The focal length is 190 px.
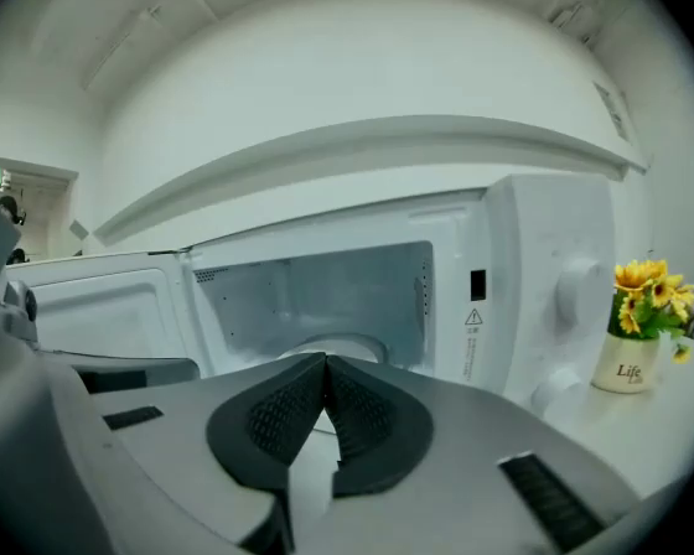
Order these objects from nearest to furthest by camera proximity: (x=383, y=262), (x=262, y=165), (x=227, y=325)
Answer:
1. (x=262, y=165)
2. (x=227, y=325)
3. (x=383, y=262)

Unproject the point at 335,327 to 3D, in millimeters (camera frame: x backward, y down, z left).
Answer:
(-440, 120, 27)

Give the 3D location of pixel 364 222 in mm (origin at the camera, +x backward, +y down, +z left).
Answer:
(-138, -42, -14)

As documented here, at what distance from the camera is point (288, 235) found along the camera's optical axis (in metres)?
0.157

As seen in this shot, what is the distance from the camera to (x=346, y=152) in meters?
0.131

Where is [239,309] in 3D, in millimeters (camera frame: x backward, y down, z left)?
(-310, 61, 195)

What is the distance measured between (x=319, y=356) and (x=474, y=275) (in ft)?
0.394

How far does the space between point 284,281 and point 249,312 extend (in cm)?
12.5

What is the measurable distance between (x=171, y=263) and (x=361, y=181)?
9.78 inches

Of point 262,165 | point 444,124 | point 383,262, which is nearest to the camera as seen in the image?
point 444,124

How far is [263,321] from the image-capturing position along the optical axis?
0.376 m

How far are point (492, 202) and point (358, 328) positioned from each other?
0.377m

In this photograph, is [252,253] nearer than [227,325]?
Yes

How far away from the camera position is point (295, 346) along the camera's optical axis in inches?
13.92

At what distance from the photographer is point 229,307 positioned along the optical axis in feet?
0.928

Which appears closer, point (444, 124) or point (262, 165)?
point (444, 124)

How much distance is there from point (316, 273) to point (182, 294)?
0.293 metres

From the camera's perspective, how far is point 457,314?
5.26 inches

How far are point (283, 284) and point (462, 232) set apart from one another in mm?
400

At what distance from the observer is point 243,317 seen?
1.050 ft

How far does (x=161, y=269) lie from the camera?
169 mm

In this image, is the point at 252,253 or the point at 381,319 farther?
the point at 381,319

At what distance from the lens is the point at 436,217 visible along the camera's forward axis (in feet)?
0.409
